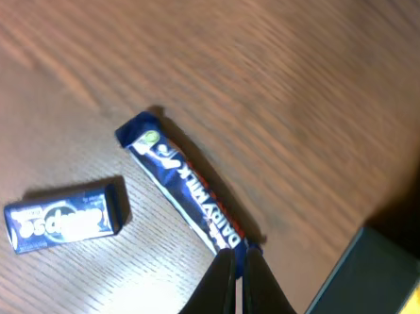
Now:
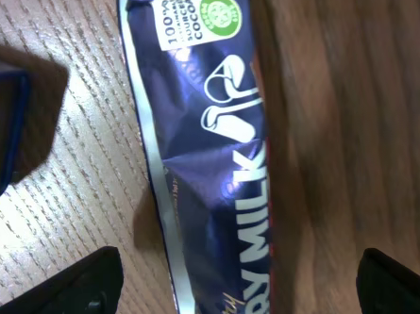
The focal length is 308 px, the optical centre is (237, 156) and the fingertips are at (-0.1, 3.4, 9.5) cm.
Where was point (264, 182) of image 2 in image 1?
[192, 174]
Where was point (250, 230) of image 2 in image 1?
[196, 191]
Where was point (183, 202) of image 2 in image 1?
[177, 196]
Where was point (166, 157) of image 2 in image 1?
[163, 185]
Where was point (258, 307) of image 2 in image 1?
[217, 216]
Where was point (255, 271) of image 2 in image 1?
[207, 204]
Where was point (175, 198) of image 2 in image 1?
[175, 197]
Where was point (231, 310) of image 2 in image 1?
[208, 222]
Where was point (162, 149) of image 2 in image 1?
[161, 184]
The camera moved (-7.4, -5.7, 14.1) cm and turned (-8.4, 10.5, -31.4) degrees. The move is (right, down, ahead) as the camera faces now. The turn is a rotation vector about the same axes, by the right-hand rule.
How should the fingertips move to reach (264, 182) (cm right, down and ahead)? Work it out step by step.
Same point in image 1: (192, 174)
Lens distortion: small
With the camera's turn undone = (192, 174) rotated by (8.4, -10.5, 31.4) degrees = (144, 87)
Parallax in x = 144 - 264 = -120 px
Pixels from centre = 144 - 237 = -93 px
Depth = (focal length * move right - pixels from centre * move ahead) / parallax = (308 * (-7.4) - (-93) * 14.1) / (-120) = (-2279.2 - (-1311.3)) / (-120) = -967.9 / (-120) = 8.1 cm
Right of the camera = (x - centre x) * depth / focal length = (264 - 237) * 8.1 / 308 = 0.7 cm
Down from the camera = (y - centre y) * depth / focal length = (182 - 156) * 8.1 / 308 = 0.7 cm
From the fingertips = (right, down, depth) - fingertips = (0.7, 0.7, 8.1) - (-0.1, 3.4, 9.5) = (0.8, -2.7, -1.4) cm
Is that point where the fingertips would close? no
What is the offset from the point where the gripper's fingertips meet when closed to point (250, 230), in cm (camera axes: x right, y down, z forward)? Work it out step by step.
Same point in image 1: (196, 191)
Lens distortion: small
With the camera's turn undone = (196, 191) rotated by (8.4, -10.5, 31.4) degrees = (139, 105)
Parallax in y = 105 - 230 = -125 px
Pixels from centre = 105 - 156 = -51 px
Depth = (focal length * move down - pixels from centre * move ahead) / parallax = (308 * (-5.7) - (-51) * 14.1) / (-125) = (-1755.6 - (-719.1)) / (-125) = -1036.5 / (-125) = 8.3 cm
Right of the camera = (x - centre x) * depth / focal length = (250 - 237) * 8.3 / 308 = 0.4 cm
Down from the camera = (y - centre y) * depth / focal length = (230 - 156) * 8.3 / 308 = 2.0 cm
From the fingertips = (right, down, depth) - fingertips = (0.4, 2.0, 8.3) - (-0.1, 3.4, 9.5) = (0.5, -1.4, -1.2) cm
Is that point where the fingertips would close? maybe
